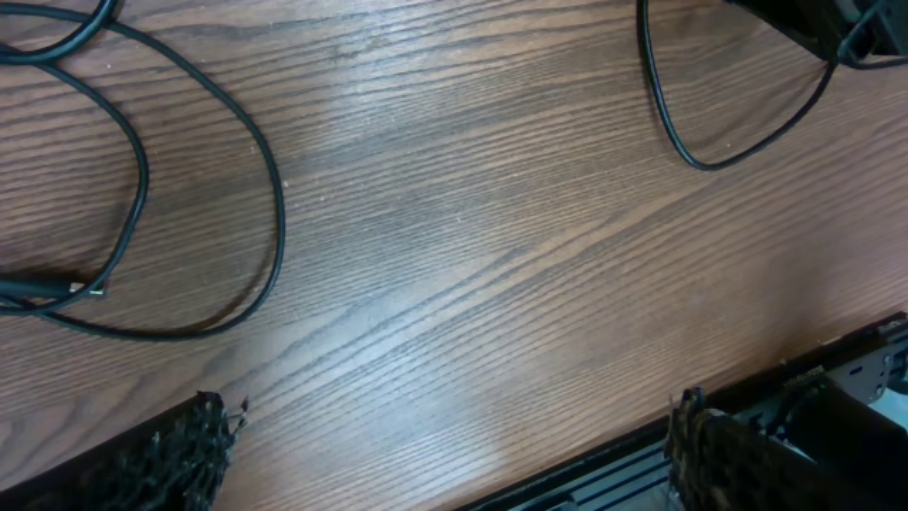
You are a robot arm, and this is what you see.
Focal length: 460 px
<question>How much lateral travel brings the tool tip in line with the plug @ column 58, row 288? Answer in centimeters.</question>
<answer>Left by 18.7 cm</answer>
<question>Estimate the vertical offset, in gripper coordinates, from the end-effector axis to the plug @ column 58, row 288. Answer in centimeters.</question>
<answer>Down by 3.6 cm</answer>
